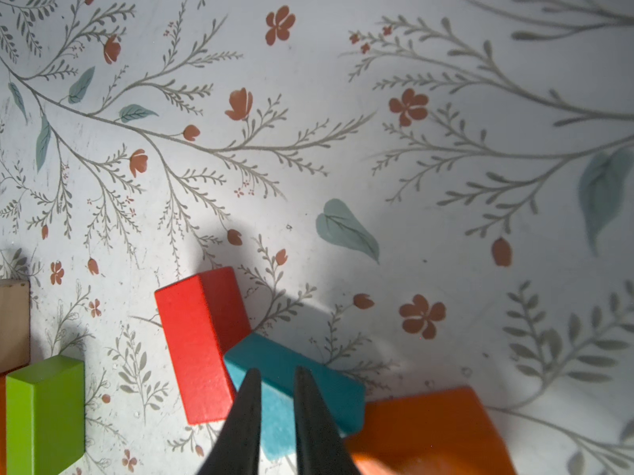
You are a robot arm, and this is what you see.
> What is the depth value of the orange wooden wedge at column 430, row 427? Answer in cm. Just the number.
9.7
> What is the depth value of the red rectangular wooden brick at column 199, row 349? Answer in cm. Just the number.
10.9
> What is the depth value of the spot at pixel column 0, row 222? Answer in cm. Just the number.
18.3
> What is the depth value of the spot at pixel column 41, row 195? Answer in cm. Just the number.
17.1
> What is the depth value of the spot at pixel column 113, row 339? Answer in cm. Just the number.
15.7
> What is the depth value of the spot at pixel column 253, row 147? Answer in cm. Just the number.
13.2
